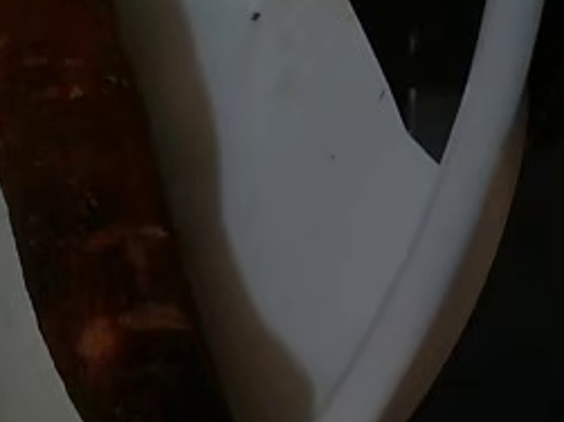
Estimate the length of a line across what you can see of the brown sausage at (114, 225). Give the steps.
Physical size ≈ 2.3 cm
Edge pixels: (18, 254), (169, 209)
Size in the image = √((169 − 18)² + (254 − 209)²) = 158 px
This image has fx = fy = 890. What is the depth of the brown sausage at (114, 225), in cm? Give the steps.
Distance = focal length × physical size / size in the image = 890 × 2.3 / 158 = 13.0 cm
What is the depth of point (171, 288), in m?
0.13
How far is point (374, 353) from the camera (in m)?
0.07
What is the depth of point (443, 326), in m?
0.07
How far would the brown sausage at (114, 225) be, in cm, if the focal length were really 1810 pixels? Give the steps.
Distance = focal length × physical size / size in the image = 1810 × 2.3 / 158 = 26.3 cm
